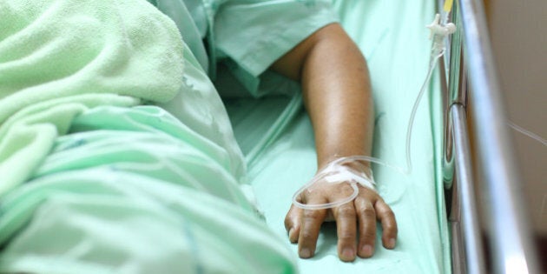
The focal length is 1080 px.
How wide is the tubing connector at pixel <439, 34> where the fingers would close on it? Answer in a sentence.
I'd put it at 1.3 inches.
